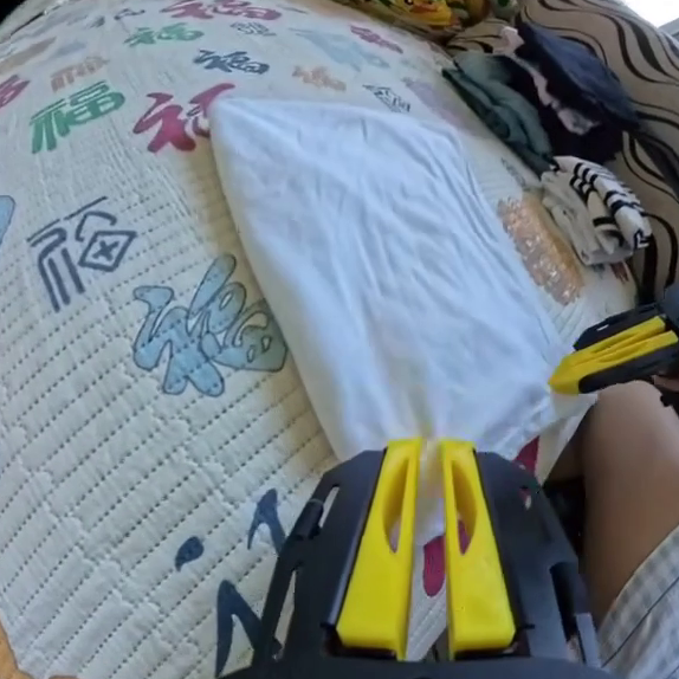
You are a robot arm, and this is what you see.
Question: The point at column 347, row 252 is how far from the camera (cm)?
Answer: About 20.9 cm from the camera.

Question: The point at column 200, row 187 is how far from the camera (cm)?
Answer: About 20.8 cm from the camera.

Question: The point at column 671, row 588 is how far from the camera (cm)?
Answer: About 13.2 cm from the camera.

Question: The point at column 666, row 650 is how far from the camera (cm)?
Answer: About 9.0 cm from the camera.

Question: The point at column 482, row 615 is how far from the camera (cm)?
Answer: About 4.6 cm from the camera.

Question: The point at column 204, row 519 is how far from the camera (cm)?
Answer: About 13.2 cm from the camera.

